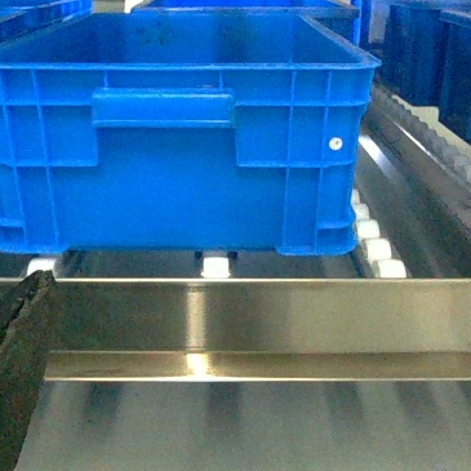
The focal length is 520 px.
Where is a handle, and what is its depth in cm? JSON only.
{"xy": [121, 107], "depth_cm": 37.4}
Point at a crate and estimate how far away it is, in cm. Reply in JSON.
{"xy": [141, 129], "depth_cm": 39.4}
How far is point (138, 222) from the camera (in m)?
0.43
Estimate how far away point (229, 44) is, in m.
0.79
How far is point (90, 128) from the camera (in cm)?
39.4
